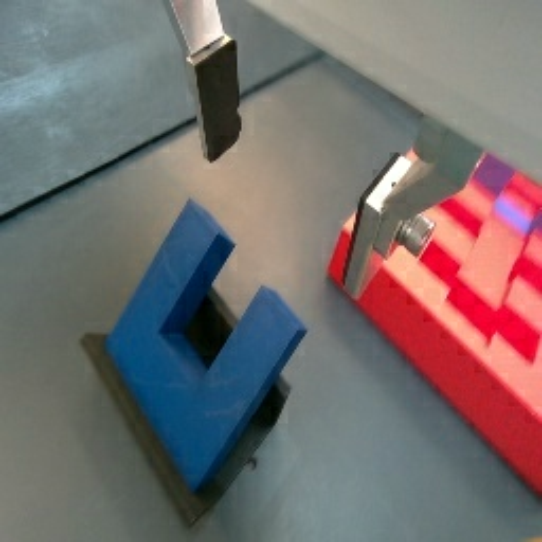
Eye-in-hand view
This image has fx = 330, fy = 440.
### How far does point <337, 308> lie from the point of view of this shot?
Around 32 centimeters

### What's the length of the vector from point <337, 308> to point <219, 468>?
Around 16 centimeters

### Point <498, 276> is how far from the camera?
Around 31 centimeters

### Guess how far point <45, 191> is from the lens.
Around 31 centimeters

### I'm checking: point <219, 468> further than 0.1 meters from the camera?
Yes

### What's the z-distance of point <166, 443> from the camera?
Around 21 centimeters

